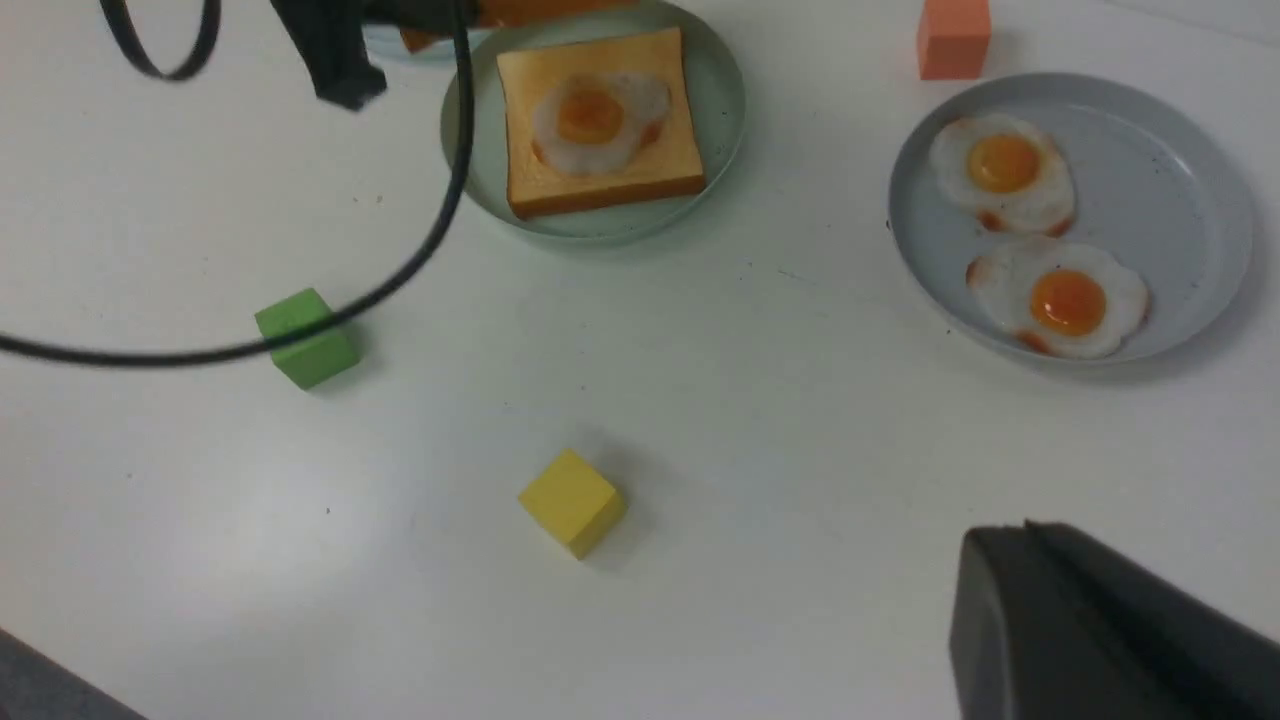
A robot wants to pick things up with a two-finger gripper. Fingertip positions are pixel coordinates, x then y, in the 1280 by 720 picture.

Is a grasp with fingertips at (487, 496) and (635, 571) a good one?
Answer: Yes

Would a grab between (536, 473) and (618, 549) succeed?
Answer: Yes

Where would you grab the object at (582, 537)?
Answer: [[530, 546], [622, 476]]

